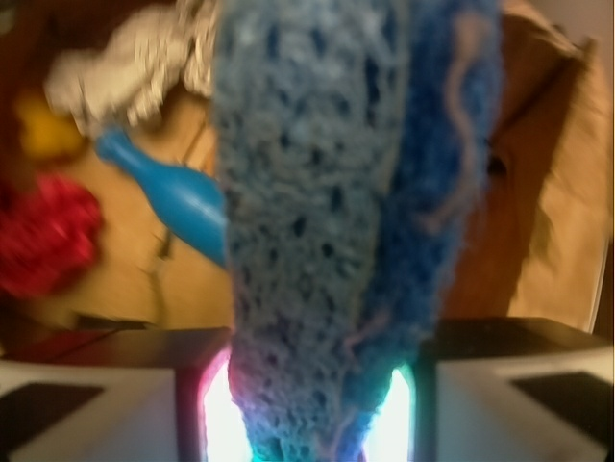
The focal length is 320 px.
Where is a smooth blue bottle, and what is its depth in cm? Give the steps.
Location: (186, 199)
Opposite edges: (153, 209), (192, 170)
Apparent span = sqrt((192 - 153)^2 + (209 - 170)^2) = 55 px
True span ≈ 2.8 cm
Depth = focal length * true span / apparent span = 320 * 2.8 / 55 = 16.3 cm
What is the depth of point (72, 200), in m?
0.16
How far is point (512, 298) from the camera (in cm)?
8.2
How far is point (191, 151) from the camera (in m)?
0.18
